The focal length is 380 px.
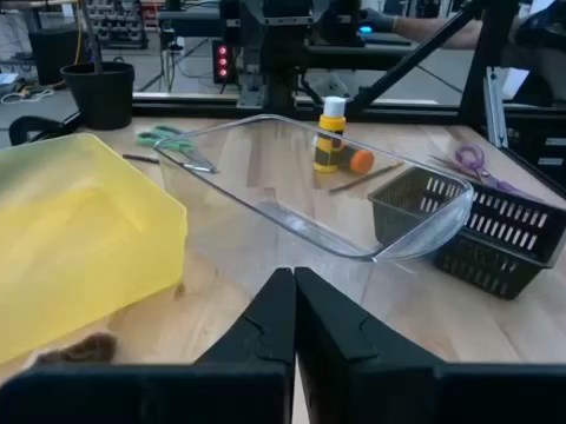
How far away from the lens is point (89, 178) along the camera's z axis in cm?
46.3

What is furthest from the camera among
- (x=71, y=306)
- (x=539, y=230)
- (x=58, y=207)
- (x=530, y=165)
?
(x=530, y=165)

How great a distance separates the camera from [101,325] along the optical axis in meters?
0.288

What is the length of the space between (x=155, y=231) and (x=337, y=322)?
239mm

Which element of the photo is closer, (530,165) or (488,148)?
(530,165)

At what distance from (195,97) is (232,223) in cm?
46.9

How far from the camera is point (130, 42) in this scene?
4.692 metres

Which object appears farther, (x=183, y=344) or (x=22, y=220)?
(x=22, y=220)

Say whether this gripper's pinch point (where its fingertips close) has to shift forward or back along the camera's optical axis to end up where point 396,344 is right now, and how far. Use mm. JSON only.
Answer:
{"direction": "back", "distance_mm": 45}

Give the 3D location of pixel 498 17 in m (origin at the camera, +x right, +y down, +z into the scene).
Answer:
(0.356, -0.324, 0.656)

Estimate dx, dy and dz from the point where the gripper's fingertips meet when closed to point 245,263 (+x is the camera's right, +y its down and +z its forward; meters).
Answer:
(-0.039, 0.029, 0.253)

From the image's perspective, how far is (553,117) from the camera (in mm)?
740

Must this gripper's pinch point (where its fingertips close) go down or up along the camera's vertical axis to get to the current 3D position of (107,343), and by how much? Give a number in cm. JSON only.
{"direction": "down", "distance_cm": 7.7}

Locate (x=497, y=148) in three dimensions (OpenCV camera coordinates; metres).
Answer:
(0.353, -0.104, 0.654)

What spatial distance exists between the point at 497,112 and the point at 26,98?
4.300 meters

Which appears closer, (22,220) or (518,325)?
(518,325)

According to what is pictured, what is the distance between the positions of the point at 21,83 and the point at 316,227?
4631 millimetres

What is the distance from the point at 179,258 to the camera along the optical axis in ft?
1.058

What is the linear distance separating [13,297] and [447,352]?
0.990 feet

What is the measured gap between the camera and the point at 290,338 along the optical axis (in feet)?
0.219

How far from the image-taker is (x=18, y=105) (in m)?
3.534

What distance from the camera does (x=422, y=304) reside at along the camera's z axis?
0.327 m

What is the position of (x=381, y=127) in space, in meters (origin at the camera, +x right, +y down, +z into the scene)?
(0.181, -0.157, 0.724)

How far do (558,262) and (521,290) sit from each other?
9.8cm

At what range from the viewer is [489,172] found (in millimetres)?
566

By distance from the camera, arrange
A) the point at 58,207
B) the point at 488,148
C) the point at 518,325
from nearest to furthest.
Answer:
the point at 518,325 → the point at 58,207 → the point at 488,148

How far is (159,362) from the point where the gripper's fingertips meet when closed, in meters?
0.198
